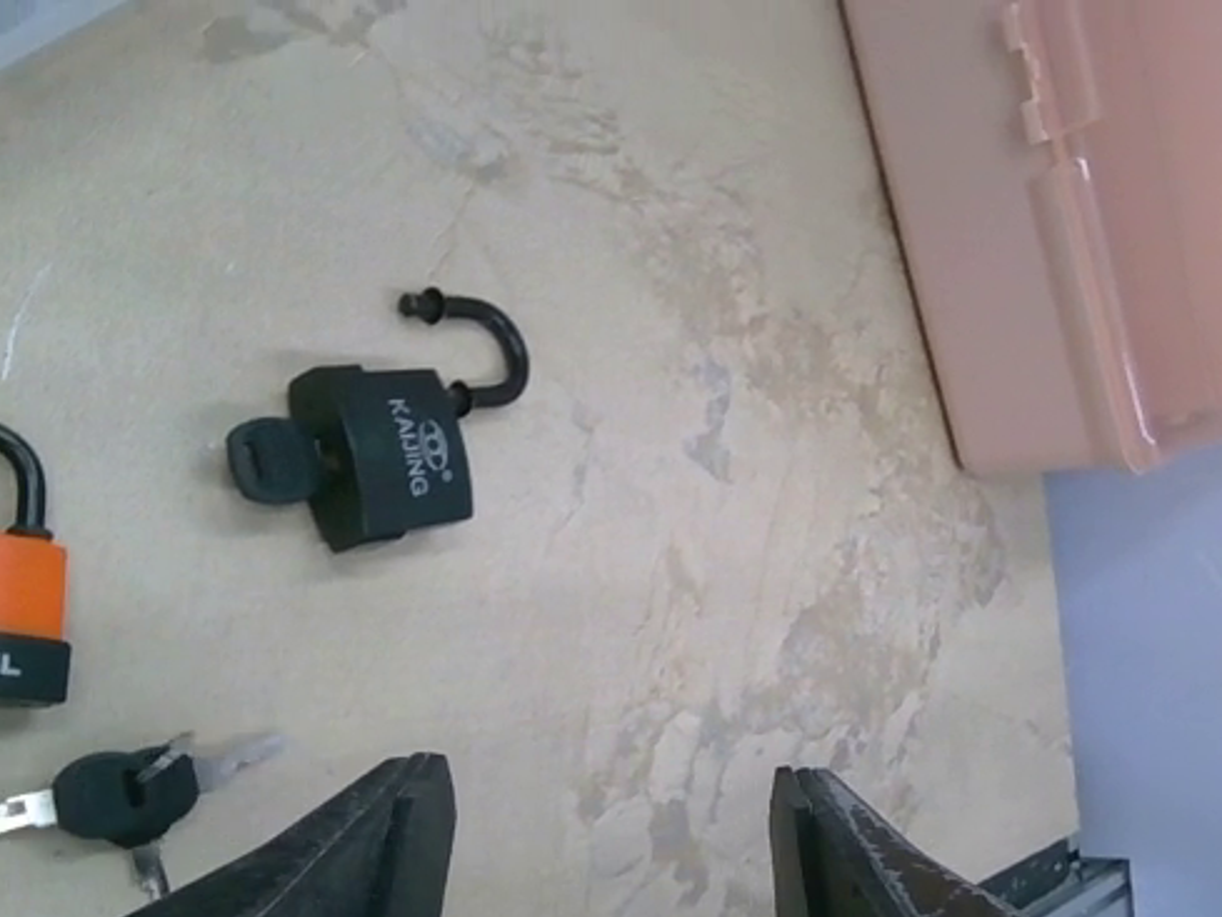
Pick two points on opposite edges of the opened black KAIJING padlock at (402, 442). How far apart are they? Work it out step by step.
Actual size ≈ 6.1 cm
Edges: (344, 366), (462, 521)
Size in pixels = √((462 − 344)² + (521 − 366)²) = 195 px
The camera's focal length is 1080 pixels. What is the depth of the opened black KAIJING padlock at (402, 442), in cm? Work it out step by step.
Depth = focal length × actual size ÷ size in pixels = 1080 × 6.1 ÷ 195 = 33.8 cm
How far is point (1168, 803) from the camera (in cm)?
75.0
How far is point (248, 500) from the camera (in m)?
0.33
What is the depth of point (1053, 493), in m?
0.79
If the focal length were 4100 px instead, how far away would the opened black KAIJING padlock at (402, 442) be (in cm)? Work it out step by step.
Depth = focal length × actual size ÷ size in pixels = 4100 × 6.1 ÷ 195 = 128.3 cm
